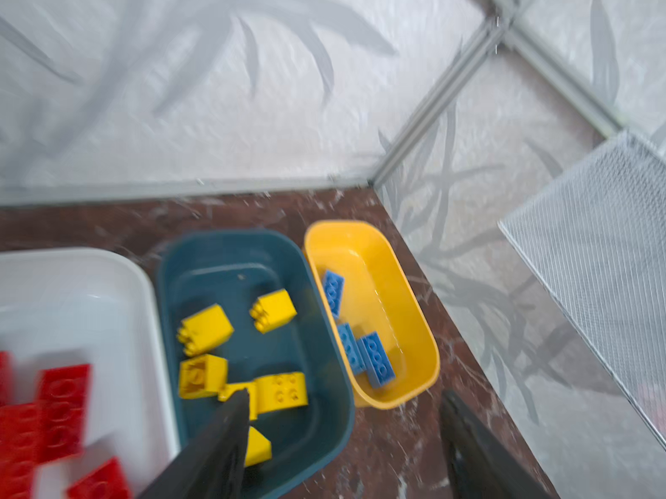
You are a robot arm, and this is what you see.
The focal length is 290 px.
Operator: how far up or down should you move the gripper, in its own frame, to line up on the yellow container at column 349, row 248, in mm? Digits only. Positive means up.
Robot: -147
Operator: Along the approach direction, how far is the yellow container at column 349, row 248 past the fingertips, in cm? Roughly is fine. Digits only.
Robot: 39
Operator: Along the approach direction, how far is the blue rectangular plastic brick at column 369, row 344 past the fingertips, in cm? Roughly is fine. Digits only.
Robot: 25
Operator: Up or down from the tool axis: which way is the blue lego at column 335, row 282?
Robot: down
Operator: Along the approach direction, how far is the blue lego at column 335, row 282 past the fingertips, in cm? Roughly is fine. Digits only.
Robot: 30
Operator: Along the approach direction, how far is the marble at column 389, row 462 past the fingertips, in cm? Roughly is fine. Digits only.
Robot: 14
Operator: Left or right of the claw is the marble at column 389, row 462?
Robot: right
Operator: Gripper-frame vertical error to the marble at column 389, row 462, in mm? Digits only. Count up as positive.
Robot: -306
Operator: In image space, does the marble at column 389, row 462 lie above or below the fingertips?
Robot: below
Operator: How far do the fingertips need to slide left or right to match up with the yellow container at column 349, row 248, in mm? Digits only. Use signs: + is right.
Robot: +16
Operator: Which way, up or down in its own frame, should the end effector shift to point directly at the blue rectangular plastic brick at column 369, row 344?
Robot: down
